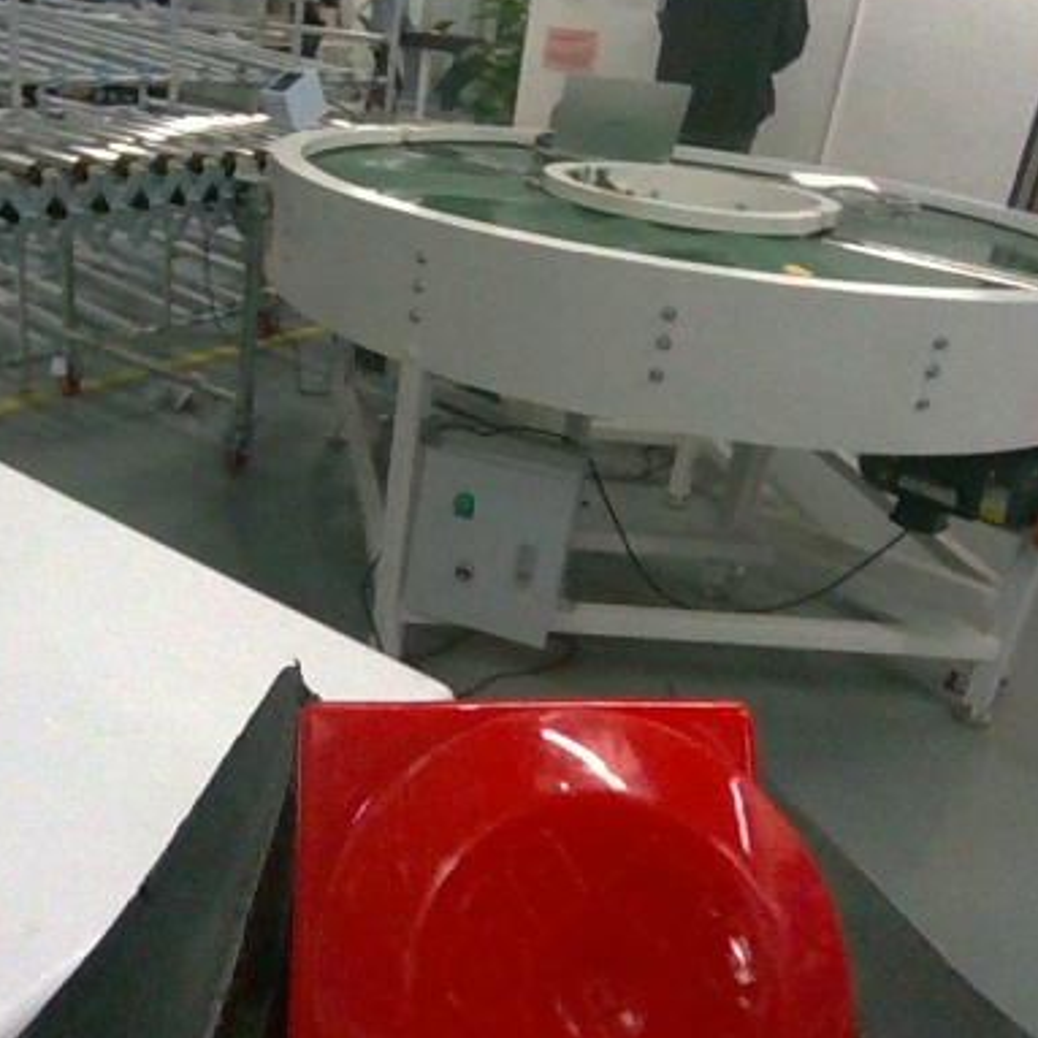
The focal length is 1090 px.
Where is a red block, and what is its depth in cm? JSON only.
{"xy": [570, 906], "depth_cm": 6.2}
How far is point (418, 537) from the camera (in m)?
1.800
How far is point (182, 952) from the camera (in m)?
0.066
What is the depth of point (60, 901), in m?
0.473
